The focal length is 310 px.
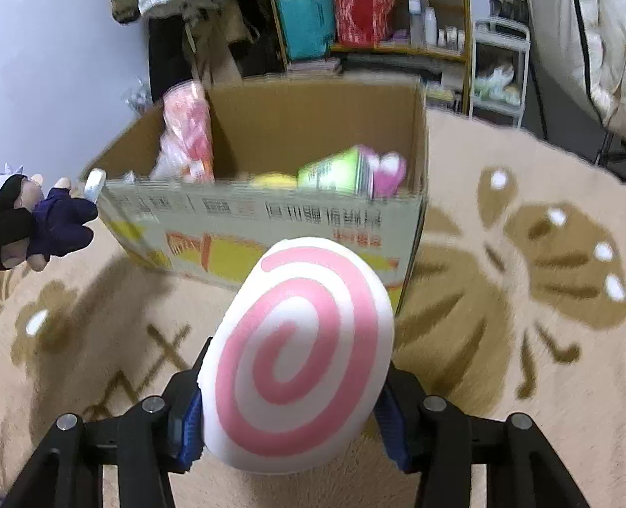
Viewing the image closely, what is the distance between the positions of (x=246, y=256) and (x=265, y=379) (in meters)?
0.119

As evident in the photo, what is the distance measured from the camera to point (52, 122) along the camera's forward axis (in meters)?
0.785

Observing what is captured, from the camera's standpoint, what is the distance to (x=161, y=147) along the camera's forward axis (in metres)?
0.253

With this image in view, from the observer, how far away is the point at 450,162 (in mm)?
323

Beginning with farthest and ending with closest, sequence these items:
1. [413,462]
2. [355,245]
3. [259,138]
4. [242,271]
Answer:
[259,138]
[242,271]
[355,245]
[413,462]

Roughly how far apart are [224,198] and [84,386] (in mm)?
201

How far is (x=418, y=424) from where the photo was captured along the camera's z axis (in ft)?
0.229

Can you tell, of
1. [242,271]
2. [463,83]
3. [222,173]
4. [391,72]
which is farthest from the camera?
[391,72]

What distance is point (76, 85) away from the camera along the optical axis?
80.8 centimetres

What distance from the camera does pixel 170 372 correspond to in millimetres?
196

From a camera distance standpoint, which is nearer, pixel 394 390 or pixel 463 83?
pixel 394 390

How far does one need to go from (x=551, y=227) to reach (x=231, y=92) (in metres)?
0.332

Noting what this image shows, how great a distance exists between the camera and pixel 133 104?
1.000 metres

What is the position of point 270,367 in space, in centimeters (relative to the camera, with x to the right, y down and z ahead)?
(-1.2, 3.2, 8.3)

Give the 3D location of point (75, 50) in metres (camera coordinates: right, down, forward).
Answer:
(-0.900, -0.815, 0.727)

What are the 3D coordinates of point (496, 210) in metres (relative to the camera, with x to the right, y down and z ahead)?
(0.174, -0.042, 0.255)

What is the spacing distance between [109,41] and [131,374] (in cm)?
134.8

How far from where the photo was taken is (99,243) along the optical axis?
299mm

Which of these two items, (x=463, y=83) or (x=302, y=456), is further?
(x=463, y=83)

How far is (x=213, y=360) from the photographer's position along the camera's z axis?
85mm

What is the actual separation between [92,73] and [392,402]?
1.408 m

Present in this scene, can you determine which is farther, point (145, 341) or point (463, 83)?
point (463, 83)

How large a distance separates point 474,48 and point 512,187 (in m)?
0.795
